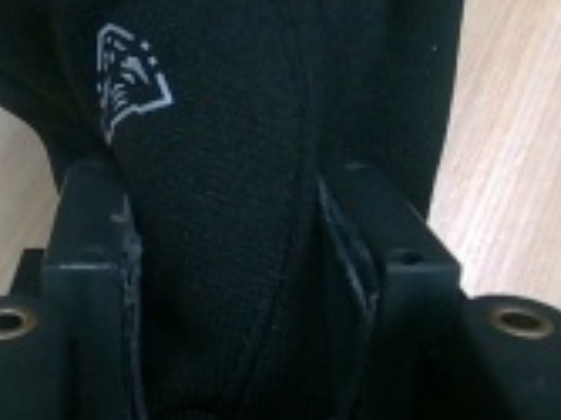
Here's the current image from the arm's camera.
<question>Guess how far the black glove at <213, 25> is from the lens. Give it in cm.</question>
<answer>9.3 centimetres</answer>
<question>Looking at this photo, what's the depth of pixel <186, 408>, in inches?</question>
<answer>3.6 inches</answer>
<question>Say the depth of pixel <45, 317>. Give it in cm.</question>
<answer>7.2 centimetres</answer>
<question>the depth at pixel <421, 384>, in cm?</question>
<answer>8.7 centimetres</answer>
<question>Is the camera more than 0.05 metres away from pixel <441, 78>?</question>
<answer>yep</answer>
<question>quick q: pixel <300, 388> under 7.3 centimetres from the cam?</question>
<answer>nope</answer>
